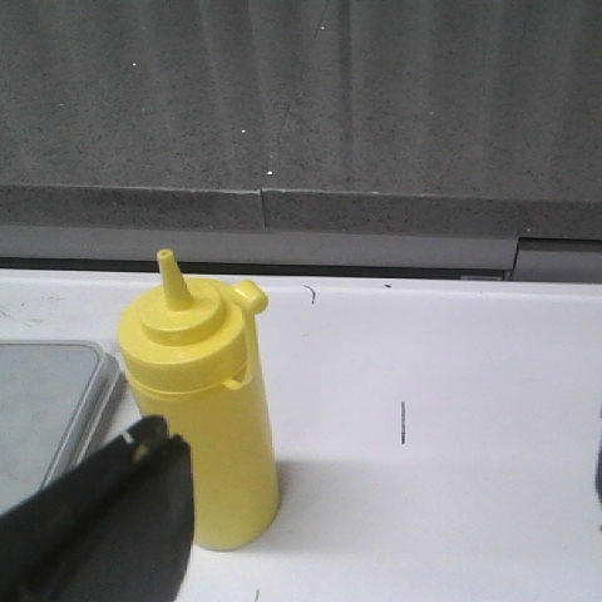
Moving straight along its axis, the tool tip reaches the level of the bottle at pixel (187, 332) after 5.9 in.
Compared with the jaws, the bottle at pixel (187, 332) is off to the left.
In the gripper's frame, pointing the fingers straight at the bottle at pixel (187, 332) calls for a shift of 3.4 in left and 1.7 in down.
